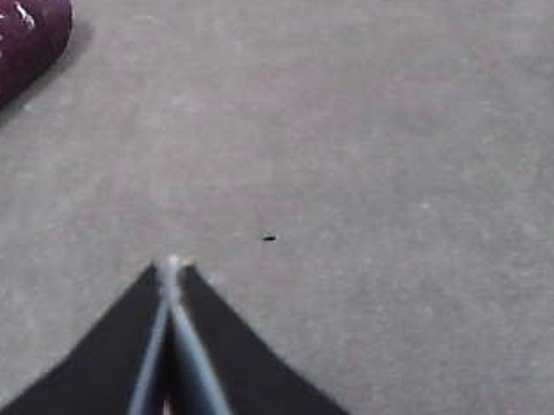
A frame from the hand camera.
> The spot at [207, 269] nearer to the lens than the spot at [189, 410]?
No
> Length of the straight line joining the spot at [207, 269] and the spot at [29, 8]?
17.6cm
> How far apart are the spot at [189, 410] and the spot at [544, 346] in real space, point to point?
20.4cm
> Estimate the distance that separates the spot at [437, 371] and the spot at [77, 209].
15.0cm
